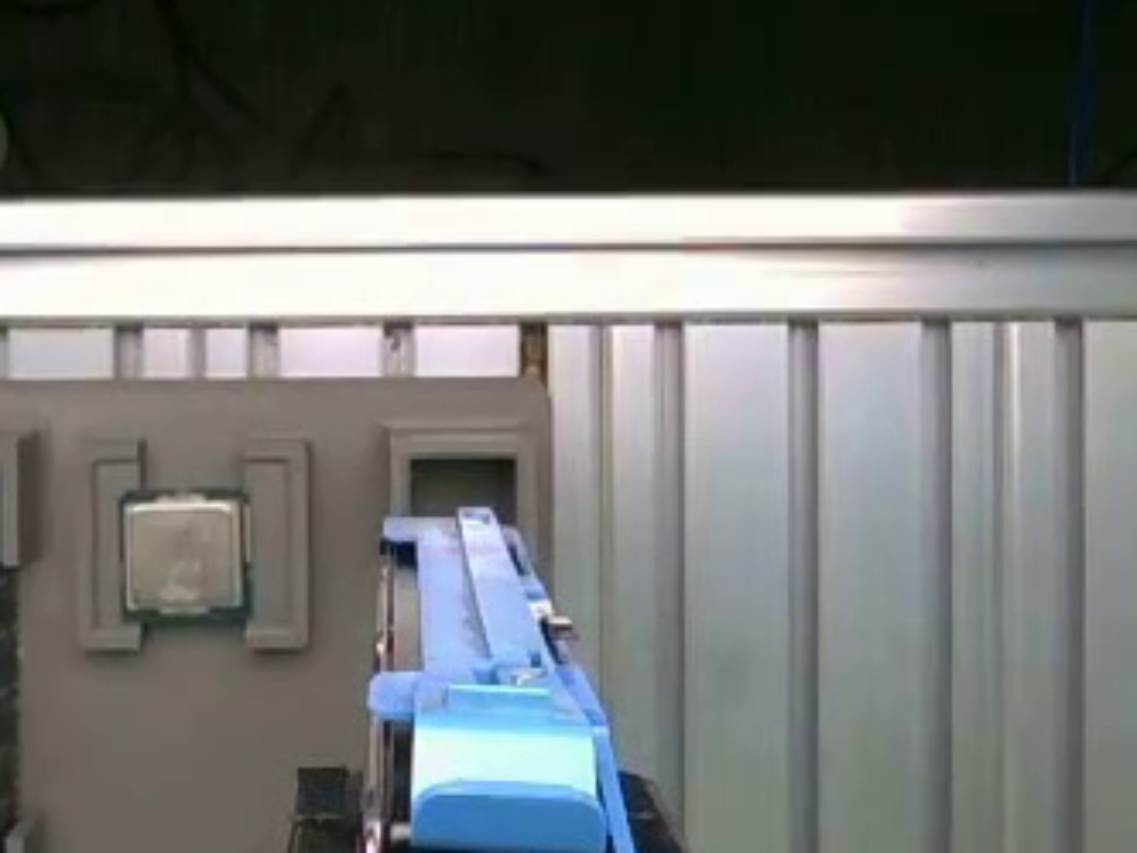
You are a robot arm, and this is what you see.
Before I pick it up, is the processor chip located at (183, 542) wider than 3 inches? Answer yes or no. no
please estimate depth for the processor chip located at (183, 542)
Answer in inches. Round it. 15
